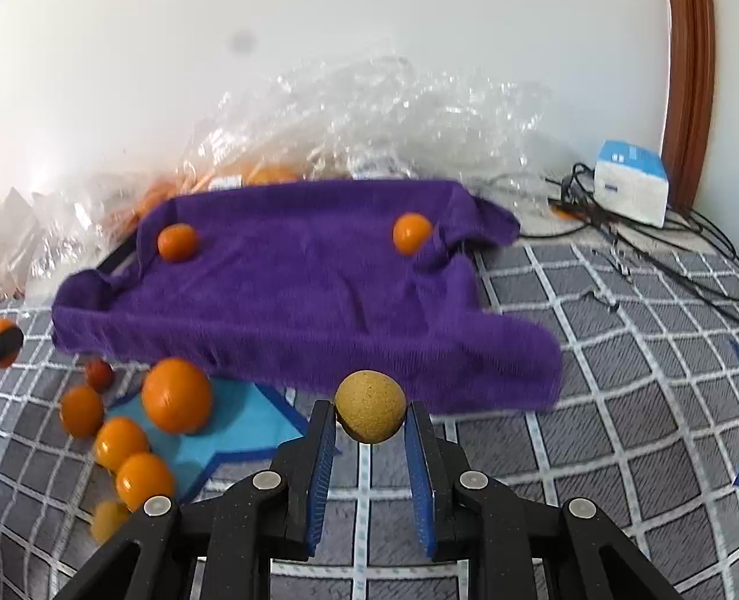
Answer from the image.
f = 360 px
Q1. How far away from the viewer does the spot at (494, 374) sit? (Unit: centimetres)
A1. Roughly 16.5 cm from the viewpoint.

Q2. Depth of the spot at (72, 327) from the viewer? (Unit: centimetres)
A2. 22.3 cm, roughly.

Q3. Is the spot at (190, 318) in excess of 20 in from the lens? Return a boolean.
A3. false

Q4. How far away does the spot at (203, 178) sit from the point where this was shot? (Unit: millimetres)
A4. Roughly 409 mm from the viewpoint.

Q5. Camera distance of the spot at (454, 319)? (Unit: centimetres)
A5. 17.3 cm or so.

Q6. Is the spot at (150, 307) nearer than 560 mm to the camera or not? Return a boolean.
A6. true

